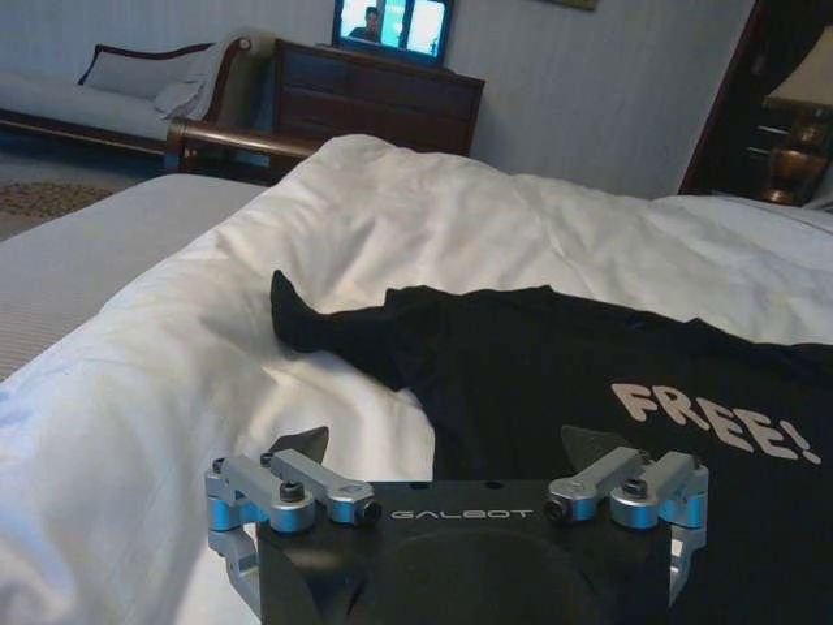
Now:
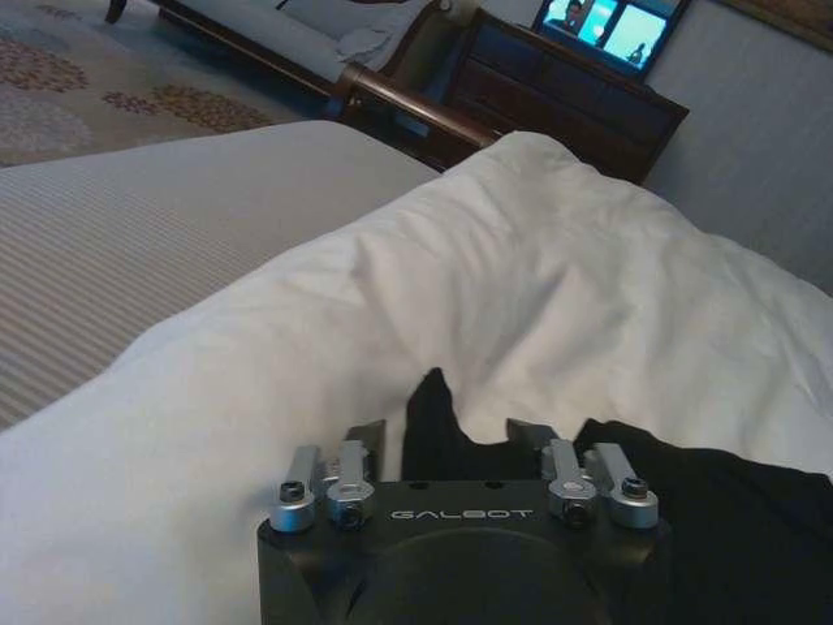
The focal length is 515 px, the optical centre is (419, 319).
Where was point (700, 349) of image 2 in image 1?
[481, 244]
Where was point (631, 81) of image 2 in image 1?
[432, 68]
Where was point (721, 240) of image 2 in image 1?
[522, 176]
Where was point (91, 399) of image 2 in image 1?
[95, 316]
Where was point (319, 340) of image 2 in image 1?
[204, 275]
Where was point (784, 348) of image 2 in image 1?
[549, 231]
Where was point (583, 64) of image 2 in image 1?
[386, 65]
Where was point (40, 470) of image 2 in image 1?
[91, 330]
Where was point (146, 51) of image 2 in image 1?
out of view
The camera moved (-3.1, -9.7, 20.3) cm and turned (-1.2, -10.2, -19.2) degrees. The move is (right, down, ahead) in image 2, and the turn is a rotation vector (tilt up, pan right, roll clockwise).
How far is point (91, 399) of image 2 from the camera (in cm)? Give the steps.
Match in image 1: (95, 316)
Lens distortion: small
With the camera's turn undone = (95, 316) rotated by (1.2, 10.2, 19.2) degrees = (228, 223)
Disparity in y = 223 - 399 = -176 px
Pixels from centre = 223 - 319 = -96 px
Depth = (focal length * move down - pixels from centre * move ahead) / disparity = (515 * (-9.7) - (-96) * 20.3) / (-176) = (-4995.5 - (-1948.8)) / (-176) = -3046.7 / (-176) = 17.3 cm
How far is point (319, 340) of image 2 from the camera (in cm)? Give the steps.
Match in image 1: (204, 275)
Lens distortion: small
With the camera's turn undone = (204, 275) rotated by (1.2, 10.2, 19.2) degrees = (329, 217)
Disparity in y = 217 - 340 = -123 px
Pixels from centre = 217 - 319 = -102 px
Depth = (focal length * move down - pixels from centre * move ahead) / disparity = (515 * (-9.7) - (-102) * 20.3) / (-123) = (-4995.5 - (-2070.6)) / (-123) = -2924.9 / (-123) = 23.8 cm
